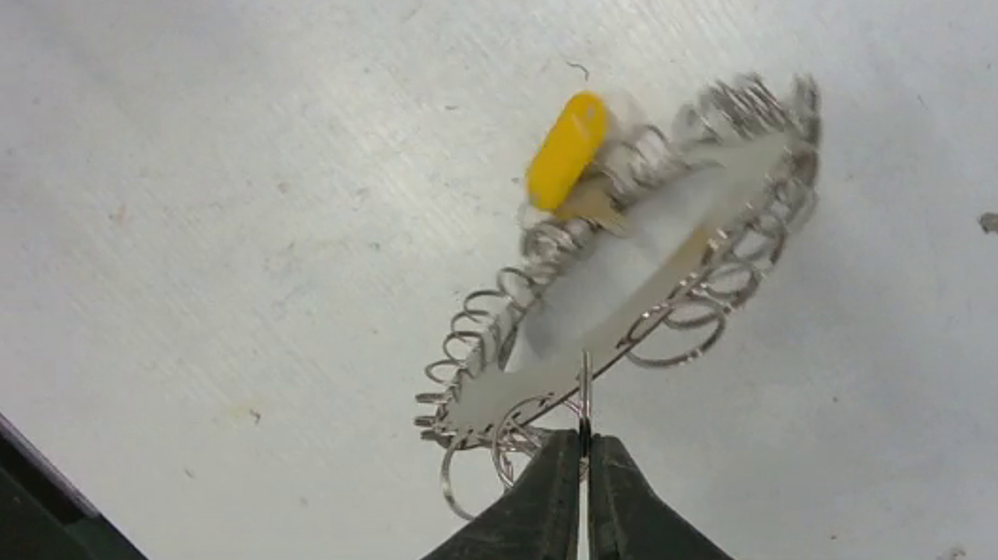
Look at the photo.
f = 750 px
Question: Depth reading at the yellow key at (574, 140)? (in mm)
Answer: 264

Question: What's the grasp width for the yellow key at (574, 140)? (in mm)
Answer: 17

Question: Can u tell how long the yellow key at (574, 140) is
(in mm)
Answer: 46

